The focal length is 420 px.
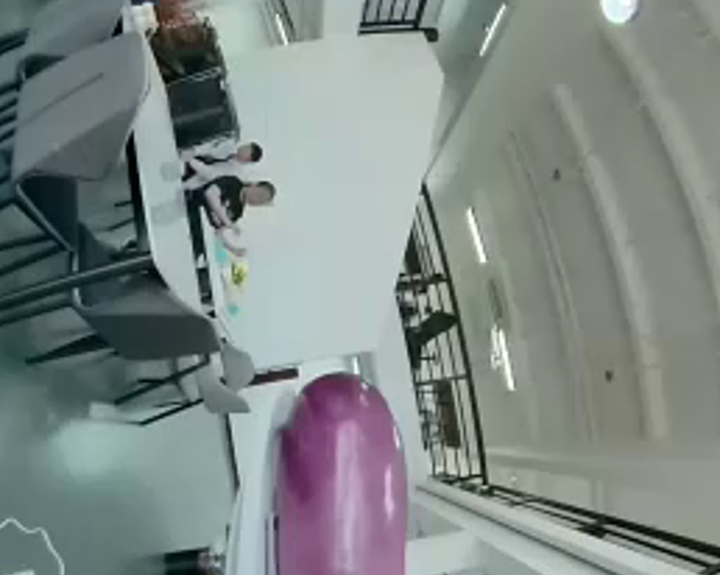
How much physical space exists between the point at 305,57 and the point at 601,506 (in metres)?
7.390

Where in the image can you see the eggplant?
[339, 512]

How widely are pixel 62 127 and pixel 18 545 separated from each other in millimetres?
1385

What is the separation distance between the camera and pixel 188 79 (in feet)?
14.477

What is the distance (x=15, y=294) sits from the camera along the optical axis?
96.9 centimetres

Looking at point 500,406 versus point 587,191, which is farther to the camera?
point 500,406

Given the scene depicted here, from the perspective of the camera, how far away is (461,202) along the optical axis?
10159 millimetres

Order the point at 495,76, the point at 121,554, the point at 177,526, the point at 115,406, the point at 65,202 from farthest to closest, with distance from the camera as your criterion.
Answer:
the point at 495,76, the point at 177,526, the point at 115,406, the point at 121,554, the point at 65,202

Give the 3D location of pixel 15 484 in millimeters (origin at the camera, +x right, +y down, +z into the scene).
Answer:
(-1225, 648, 1063)

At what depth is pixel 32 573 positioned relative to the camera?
0.949 m

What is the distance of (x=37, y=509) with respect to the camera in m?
1.140

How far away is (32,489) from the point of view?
115.2 cm

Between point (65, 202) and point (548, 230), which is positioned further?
point (548, 230)

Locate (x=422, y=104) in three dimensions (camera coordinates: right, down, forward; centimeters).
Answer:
(83.6, -230.7, 563.7)

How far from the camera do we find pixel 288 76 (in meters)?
5.423

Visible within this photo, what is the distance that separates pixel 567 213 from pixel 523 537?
229.17 inches

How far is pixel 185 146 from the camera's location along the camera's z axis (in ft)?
14.412

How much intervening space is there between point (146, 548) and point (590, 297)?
733.4 centimetres
